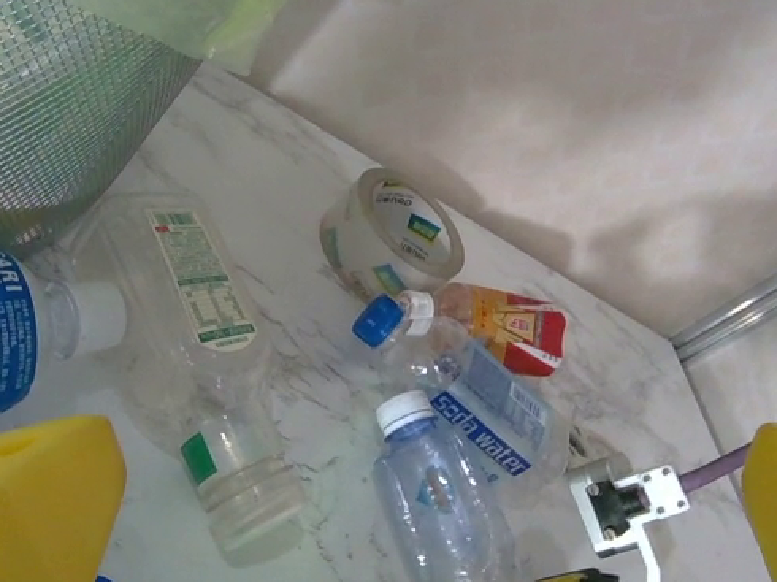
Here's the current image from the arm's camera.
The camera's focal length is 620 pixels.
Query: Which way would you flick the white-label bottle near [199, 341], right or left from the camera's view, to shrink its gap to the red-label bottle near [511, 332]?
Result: right
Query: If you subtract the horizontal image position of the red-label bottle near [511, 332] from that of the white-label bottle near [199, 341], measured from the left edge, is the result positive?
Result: no
